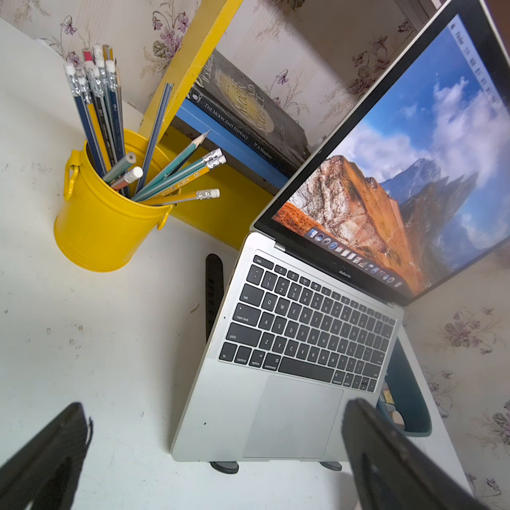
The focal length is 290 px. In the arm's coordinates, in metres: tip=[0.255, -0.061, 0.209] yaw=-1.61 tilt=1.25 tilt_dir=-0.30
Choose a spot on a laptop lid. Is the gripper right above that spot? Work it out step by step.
Laptop lid: pixel (429, 177)
Where the gripper would land: (56, 463)
Offset right in the image ~ 0.186 m
Offset up in the image ~ 0.192 m
Image right, in the arm's axes = (cos(yaw), sin(yaw)) = (cos(-1.61), sin(-1.61)) = (-0.039, -0.999)
Image up, in the arm's axes = (-sin(yaw), cos(yaw)) = (0.999, -0.039)
Move = offset right * image right + offset up * image up = 0.186 * (-0.039, -0.999) + 0.192 * (0.999, -0.039) = (0.185, -0.193) m
Target = tip + move = (0.255, -0.061) + (0.185, -0.193) = (0.440, -0.254) m
Distance to move = sqrt(0.185**2 + (-0.193)**2) = 0.267 m
Lined up (within 0.02 m)? 0.267 >= 0.02, so no
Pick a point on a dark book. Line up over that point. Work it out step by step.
Dark book: pixel (225, 92)
Where the gripper would land: (56, 463)
Offset right in the image ~ 0.044 m
Offset up in the image ~ 0.366 m
Image right, in the arm's axes = (cos(yaw), sin(yaw)) = (cos(-1.61), sin(-1.61)) = (-0.039, -0.999)
Image up, in the arm's axes = (-sin(yaw), cos(yaw)) = (0.999, -0.039)
Move = offset right * image right + offset up * image up = 0.044 * (-0.039, -0.999) + 0.366 * (0.999, -0.039) = (0.364, -0.058) m
Target = tip + move = (0.255, -0.061) + (0.364, -0.058) = (0.619, -0.119) m
Distance to move = sqrt(0.364**2 + (-0.058)**2) = 0.369 m
Lined up before moving (within 0.02 m)? 0.369 >= 0.02, so no
